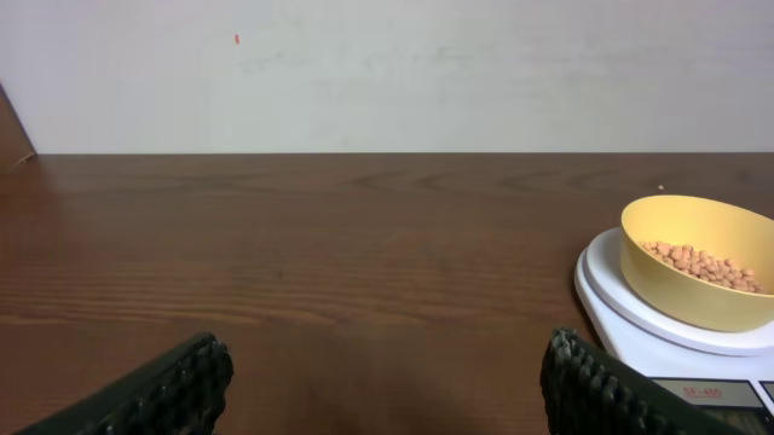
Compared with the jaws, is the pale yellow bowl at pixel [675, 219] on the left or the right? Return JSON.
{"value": "right"}
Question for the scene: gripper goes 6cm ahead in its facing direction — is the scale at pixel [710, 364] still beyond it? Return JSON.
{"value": true}
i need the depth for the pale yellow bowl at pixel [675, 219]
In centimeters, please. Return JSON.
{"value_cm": 32.8}
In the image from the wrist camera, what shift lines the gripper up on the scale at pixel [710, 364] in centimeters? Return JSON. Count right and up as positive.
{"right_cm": 21.4, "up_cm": -12.9}
